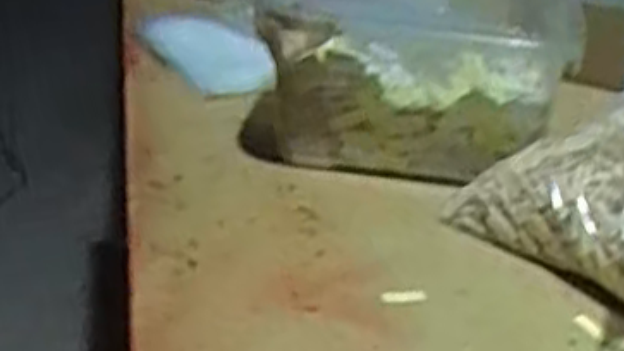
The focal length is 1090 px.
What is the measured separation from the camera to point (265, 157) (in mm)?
814

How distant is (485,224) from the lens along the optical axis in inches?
28.77

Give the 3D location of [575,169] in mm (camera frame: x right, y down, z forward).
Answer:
(170, -4, 695)

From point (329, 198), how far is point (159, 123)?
14.0cm

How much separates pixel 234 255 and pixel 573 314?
0.216 metres

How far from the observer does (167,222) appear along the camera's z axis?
71.8 centimetres

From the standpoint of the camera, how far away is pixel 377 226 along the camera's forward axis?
0.745 meters

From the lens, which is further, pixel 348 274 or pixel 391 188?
pixel 391 188

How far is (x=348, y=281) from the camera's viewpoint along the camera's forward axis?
687 millimetres

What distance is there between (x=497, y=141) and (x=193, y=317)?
0.263 m

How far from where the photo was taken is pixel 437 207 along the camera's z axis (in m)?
0.759

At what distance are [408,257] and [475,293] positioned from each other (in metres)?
0.056

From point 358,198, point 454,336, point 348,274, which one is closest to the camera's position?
point 454,336

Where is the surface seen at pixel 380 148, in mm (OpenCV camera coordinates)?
(49, -19, 784)

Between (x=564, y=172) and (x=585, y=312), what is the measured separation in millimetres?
96

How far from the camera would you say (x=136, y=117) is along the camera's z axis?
821 mm

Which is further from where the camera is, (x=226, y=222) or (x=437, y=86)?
(x=437, y=86)

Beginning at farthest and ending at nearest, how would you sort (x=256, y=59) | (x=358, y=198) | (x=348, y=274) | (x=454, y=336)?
(x=256, y=59)
(x=358, y=198)
(x=348, y=274)
(x=454, y=336)

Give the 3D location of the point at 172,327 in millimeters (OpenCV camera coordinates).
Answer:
(-78, 86, 619)

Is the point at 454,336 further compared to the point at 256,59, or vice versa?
the point at 256,59

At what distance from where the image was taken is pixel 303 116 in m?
0.809

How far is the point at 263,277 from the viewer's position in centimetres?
67.4

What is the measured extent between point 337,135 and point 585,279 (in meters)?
0.221
